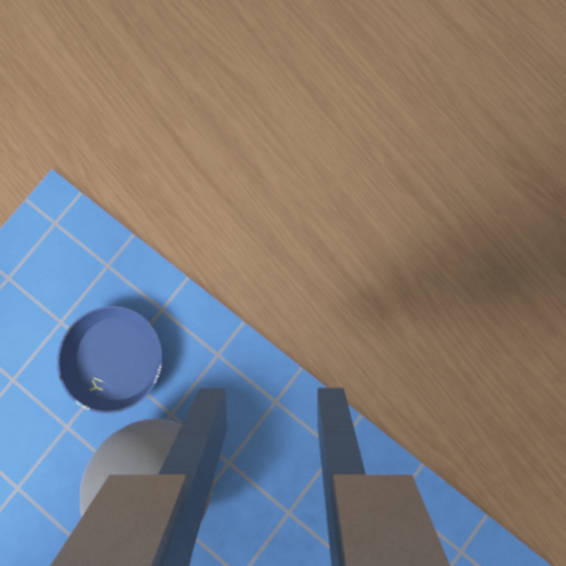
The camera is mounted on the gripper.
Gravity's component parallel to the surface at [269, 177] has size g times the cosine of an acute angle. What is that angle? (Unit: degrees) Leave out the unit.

90

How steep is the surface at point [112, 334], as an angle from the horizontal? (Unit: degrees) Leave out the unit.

0

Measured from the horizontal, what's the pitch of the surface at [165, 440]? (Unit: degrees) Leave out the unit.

63

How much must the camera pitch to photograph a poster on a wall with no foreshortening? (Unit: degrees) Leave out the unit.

83

